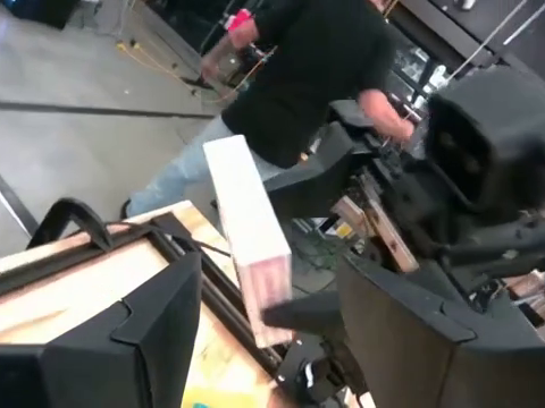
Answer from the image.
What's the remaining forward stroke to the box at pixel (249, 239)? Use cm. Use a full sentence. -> The approach-axis offset between the TCP and the box at pixel (249, 239) is 3.3 cm.
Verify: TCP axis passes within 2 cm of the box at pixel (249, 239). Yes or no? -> yes
